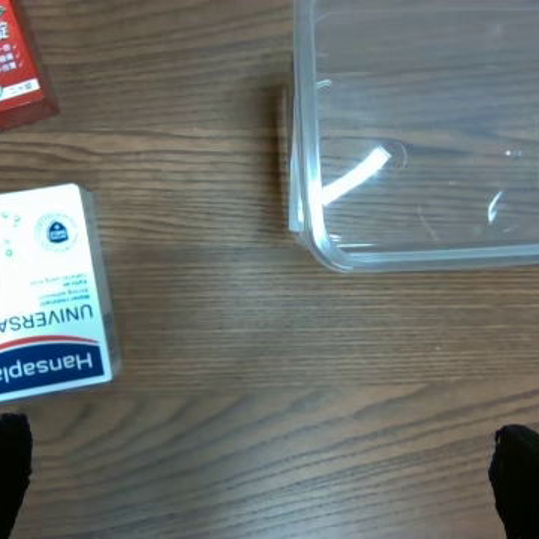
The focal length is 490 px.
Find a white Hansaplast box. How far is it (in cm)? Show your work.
Location: (12, 241)
Edges: (6, 196), (38, 392)
Size in the image = √((38 − 6)² + (392 − 196)²) = 199 px
True size ≈ 10.4 cm
Depth = focal length × true size / size in the image = 490 × 10.4 / 199 = 25.6 cm
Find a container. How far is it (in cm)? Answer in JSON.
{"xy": [499, 147], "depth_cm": 31.6}
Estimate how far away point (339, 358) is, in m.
0.307
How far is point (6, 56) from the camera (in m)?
0.255
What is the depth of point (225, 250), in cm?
29.8
